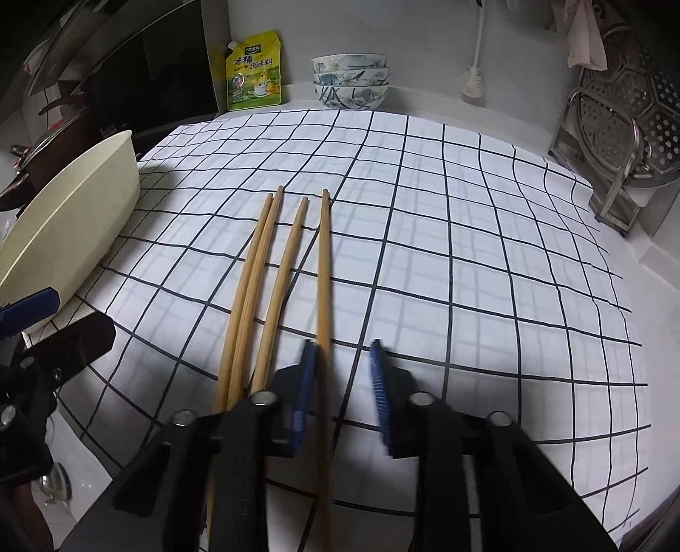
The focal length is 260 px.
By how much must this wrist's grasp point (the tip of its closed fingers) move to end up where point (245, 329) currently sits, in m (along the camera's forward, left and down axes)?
(0.001, 0.052, -0.016)

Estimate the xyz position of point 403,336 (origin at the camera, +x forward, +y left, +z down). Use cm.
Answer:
(13.2, -3.2, 2.5)

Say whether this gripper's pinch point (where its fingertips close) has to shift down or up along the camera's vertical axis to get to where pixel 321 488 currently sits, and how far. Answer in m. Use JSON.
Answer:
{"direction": "down", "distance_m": 0.049}

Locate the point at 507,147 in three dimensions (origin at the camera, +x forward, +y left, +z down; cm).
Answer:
(23.8, -20.4, -17.6)

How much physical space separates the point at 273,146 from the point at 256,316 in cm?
22.8

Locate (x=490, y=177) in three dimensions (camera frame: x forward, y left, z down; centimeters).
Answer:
(23.7, -16.6, -12.5)

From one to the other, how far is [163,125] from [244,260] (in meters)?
0.589

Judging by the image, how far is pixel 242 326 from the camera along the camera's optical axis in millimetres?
131

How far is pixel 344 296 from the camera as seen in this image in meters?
0.147

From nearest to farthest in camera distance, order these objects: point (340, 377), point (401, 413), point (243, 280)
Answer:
point (401, 413) < point (340, 377) < point (243, 280)

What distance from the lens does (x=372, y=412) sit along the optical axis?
110 millimetres

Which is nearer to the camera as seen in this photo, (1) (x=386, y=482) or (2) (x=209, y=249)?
(1) (x=386, y=482)

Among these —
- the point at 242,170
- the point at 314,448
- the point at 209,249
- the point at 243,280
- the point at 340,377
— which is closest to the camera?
the point at 314,448

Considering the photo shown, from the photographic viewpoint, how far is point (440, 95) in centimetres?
34.6

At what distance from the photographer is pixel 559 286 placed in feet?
0.489

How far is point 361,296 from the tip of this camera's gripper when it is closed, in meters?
0.038

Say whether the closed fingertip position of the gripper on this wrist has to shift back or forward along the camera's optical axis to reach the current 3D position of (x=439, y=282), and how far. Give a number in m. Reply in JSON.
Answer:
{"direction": "forward", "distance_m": 0.024}

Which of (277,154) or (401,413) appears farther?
(277,154)

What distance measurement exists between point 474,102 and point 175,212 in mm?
490

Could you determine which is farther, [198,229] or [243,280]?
[198,229]

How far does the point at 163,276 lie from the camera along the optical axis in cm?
15.7

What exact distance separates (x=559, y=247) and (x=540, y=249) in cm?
3.1

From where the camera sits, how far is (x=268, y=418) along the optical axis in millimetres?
68

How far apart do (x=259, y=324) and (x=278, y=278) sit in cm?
3.0

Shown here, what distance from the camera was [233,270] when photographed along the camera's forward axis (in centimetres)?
15.9

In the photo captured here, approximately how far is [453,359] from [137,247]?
0.256 m

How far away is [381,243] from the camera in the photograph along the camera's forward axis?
17.1 centimetres
